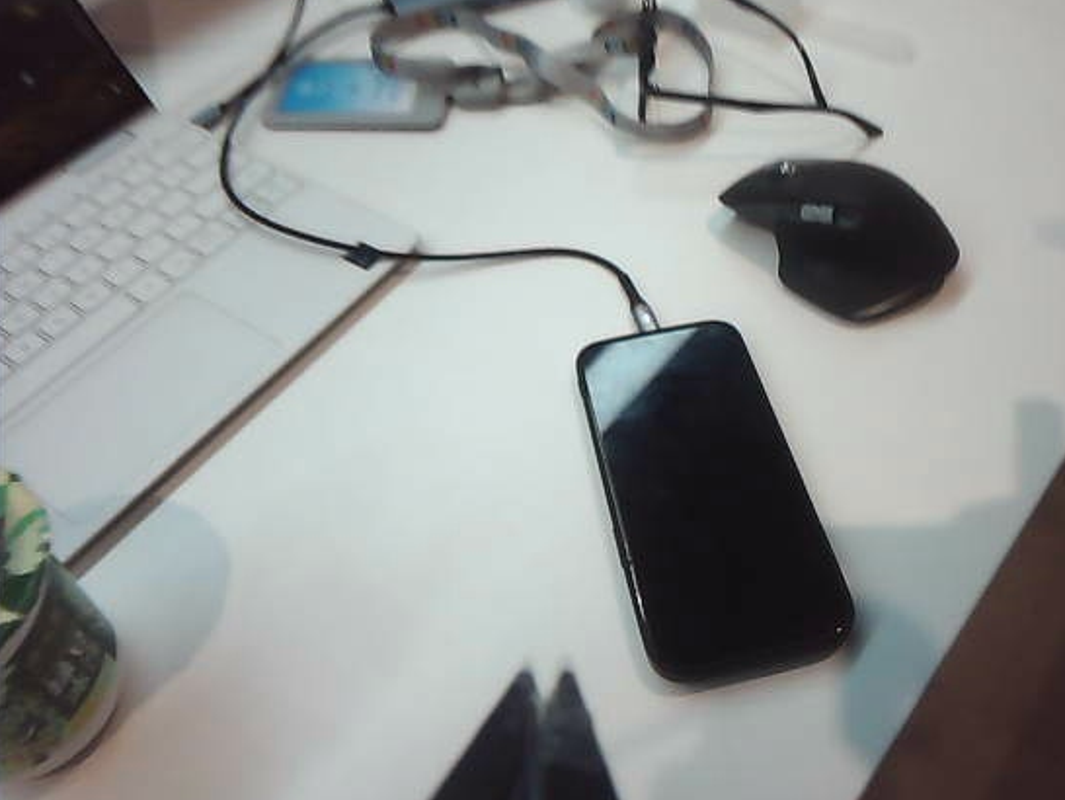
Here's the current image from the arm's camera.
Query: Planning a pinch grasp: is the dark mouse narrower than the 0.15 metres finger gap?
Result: Yes
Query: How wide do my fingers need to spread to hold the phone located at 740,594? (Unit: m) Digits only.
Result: 0.08
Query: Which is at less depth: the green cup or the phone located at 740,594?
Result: green cup
